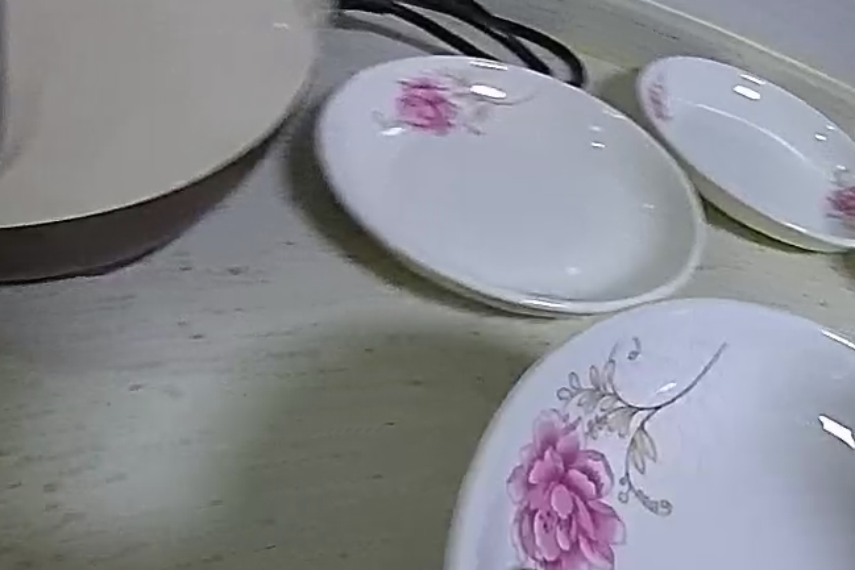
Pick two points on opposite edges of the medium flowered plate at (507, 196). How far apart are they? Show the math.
Physical span ≈ 15.2 cm
Edges: (322, 106), (696, 269)
Span in the image = sqrt((696 - 322)^2 + (269 - 106)^2) = 408 px
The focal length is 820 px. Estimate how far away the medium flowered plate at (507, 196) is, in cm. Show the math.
Depth = focal length * physical span / span in the image = 820 * 15.2 / 408 = 30.5 cm
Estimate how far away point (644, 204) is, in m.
0.33
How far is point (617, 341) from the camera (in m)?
0.15
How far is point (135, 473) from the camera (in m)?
0.20
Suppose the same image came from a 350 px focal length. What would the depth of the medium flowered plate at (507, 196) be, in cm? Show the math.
Depth = focal length * physical span / span in the image = 350 * 15.2 / 408 = 13.0 cm
